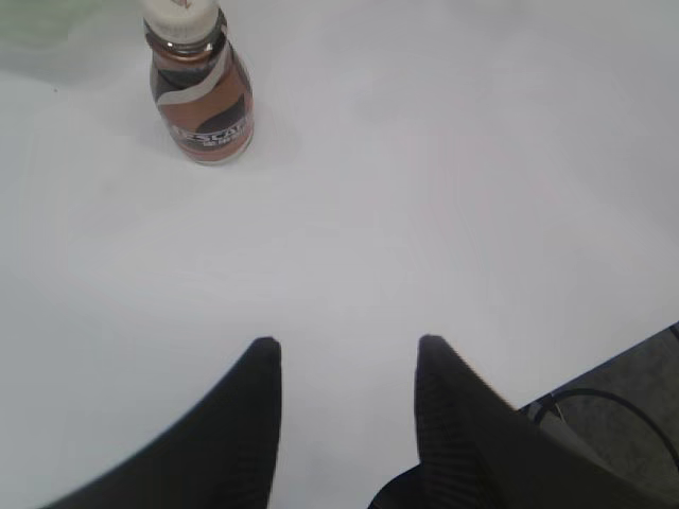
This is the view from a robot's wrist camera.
1. sideways move needed to align with the bottle?
left 7.7 centimeters
2. please estimate depth for the bottle
about 27.8 centimeters
